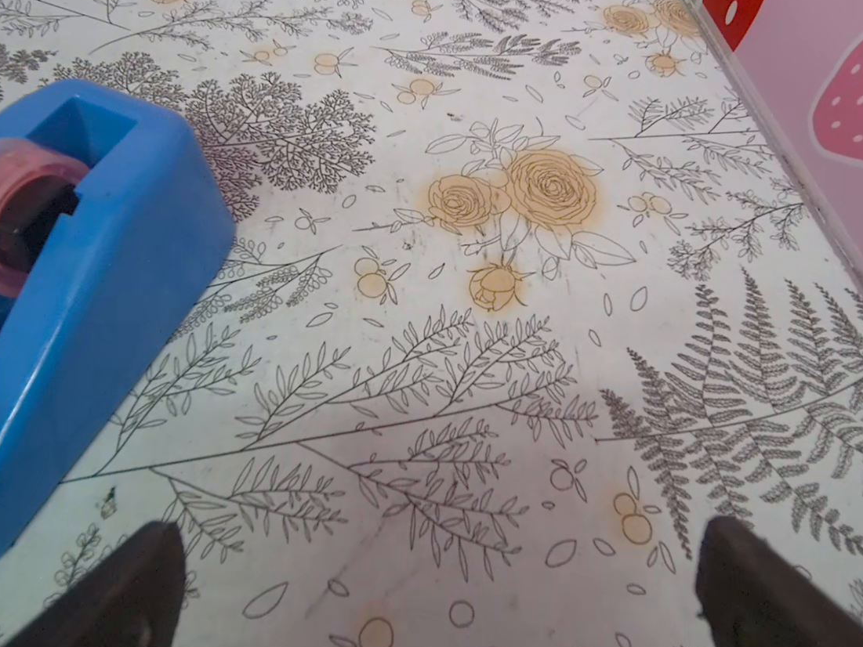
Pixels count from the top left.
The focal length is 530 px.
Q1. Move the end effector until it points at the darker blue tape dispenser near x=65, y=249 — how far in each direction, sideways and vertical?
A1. 4 in to the left and 1 in up

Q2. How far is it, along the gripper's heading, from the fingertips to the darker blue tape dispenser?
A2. 2 in

